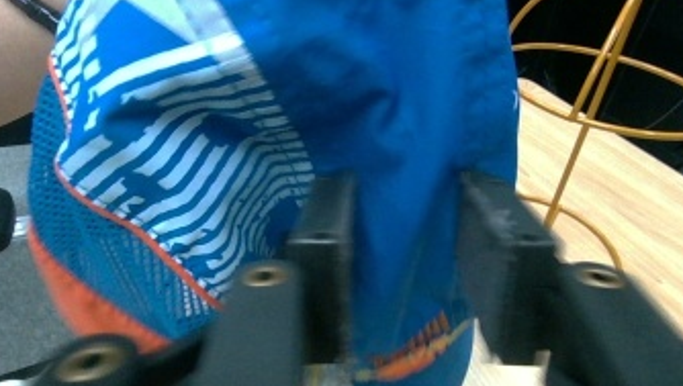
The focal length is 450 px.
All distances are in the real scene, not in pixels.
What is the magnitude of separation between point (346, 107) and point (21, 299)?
149.6cm

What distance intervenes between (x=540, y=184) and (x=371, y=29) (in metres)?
0.468

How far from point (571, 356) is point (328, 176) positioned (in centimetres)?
7.0

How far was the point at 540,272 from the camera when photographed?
0.236 ft

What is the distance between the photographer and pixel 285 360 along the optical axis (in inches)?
2.11

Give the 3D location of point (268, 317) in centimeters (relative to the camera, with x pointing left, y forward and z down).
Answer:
(1.0, 6.2, 1.7)

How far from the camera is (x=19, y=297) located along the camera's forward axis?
127.8 cm

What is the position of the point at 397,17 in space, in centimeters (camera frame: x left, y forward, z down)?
(-1.4, 10.8, -4.3)

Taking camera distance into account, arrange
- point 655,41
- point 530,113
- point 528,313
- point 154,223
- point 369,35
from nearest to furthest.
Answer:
point 528,313
point 369,35
point 154,223
point 530,113
point 655,41

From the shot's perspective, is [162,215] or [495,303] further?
[162,215]

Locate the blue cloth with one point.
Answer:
(389, 97)

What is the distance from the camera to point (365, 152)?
0.121 metres

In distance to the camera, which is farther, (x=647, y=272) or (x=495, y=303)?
(x=647, y=272)

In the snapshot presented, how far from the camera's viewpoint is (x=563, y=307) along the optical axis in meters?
0.066

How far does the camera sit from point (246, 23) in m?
0.101

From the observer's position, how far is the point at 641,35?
1364 millimetres

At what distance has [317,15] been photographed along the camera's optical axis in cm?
10.3
